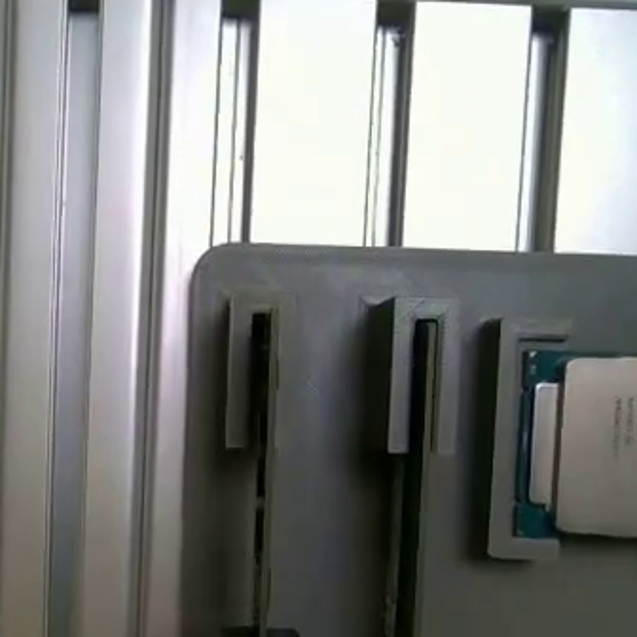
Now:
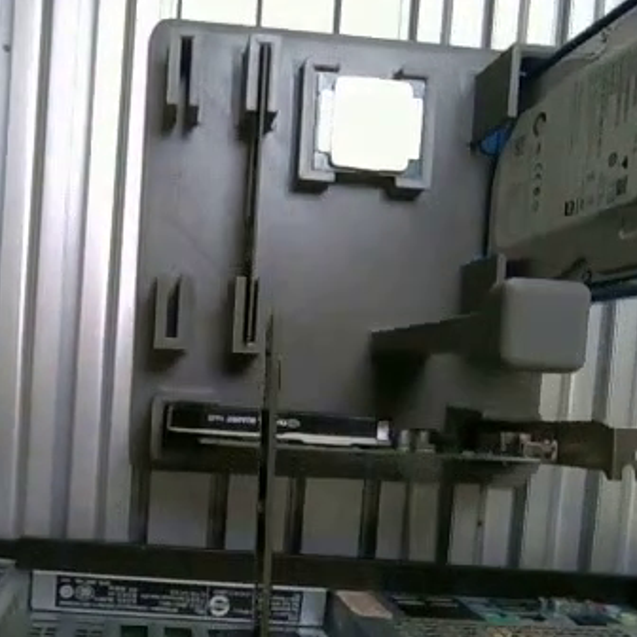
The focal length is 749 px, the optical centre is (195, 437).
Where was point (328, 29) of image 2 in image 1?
[532, 240]
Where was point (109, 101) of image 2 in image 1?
[123, 400]
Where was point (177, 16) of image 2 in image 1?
[242, 237]
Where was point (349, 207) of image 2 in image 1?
[586, 585]
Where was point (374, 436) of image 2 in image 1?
out of view
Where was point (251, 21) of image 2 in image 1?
[381, 238]
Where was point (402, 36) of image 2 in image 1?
out of view
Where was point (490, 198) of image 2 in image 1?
out of view
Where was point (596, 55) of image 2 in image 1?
out of view
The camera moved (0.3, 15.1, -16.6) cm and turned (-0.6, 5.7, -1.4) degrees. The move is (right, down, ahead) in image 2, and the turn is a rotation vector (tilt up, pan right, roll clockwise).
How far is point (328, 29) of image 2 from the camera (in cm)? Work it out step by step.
Match in image 1: (532, 240)
Lens distortion: small
Without the rotation = (532, 240) rotated by (0.6, -5.7, 1.4) degrees = (451, 246)
Shift in y = 246 − 29 = 217 px
Pixels from centre = 246 − 437 = -191 px
Depth = (focal length × move down − pixels from centre × move ahead) / shift = (749 × 15.1 − (-191) × (-16.6)) / 217 = (11309.9 − 3170.6) / 217 = 8139.3 / 217 = 37.5 cm
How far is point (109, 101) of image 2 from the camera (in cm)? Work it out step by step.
Match in image 1: (123, 400)
Lens distortion: small
Without the rotation = (123, 400) rotated by (0.6, -5.7, 1.4) degrees = (48, 389)
Shift in y = 389 − 101 = 288 px
Pixels from centre = 389 − 437 = -48 px
Depth = (focal length × move down − pixels from centre × move ahead) / shift = (749 × 15.1 − (-48) × (-16.6)) / 288 = (11309.9 − 796.8) / 288 = 10513.1 / 288 = 36.5 cm
